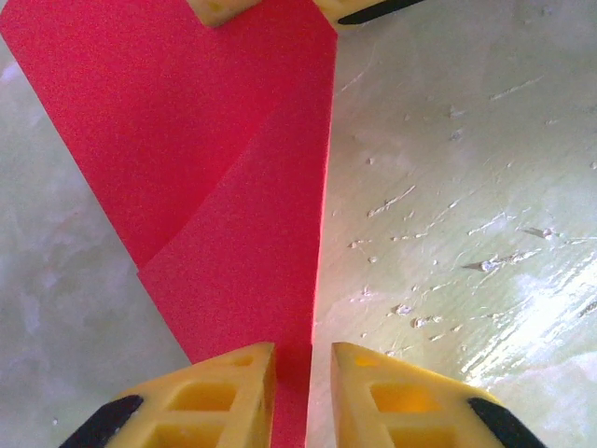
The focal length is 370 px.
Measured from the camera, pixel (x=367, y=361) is 7.9 cm away.
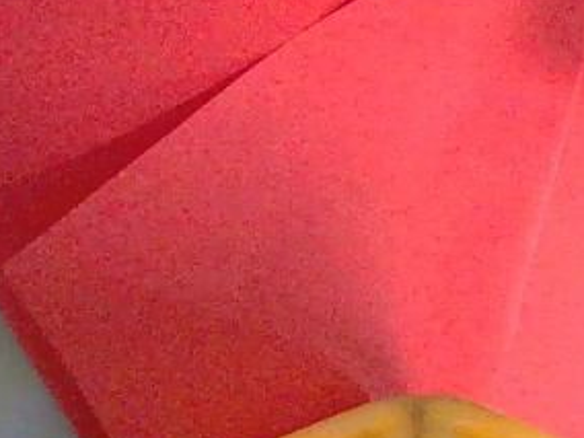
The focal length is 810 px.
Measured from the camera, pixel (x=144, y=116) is 7.3 cm away.
